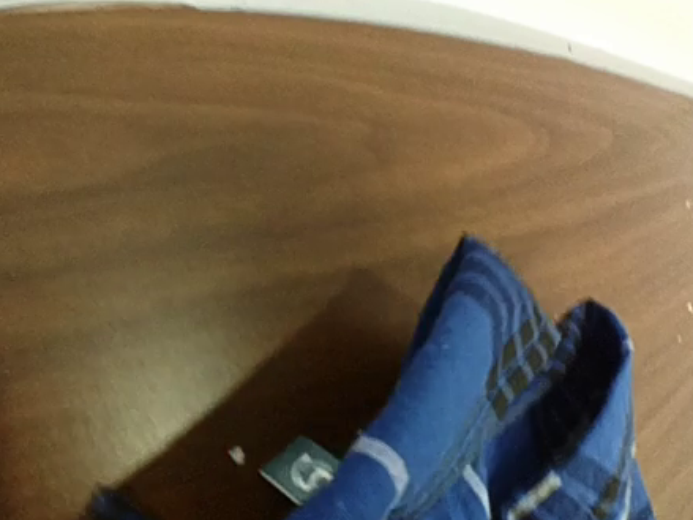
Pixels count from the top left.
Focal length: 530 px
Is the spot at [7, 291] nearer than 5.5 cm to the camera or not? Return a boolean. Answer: false
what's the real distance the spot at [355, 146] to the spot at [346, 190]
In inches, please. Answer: roughly 0.7 in
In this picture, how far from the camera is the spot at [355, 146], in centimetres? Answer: roughly 17.1 cm
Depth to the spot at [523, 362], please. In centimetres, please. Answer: roughly 13.4 cm
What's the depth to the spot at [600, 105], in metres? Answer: roughly 0.281 m
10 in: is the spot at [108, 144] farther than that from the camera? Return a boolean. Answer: false
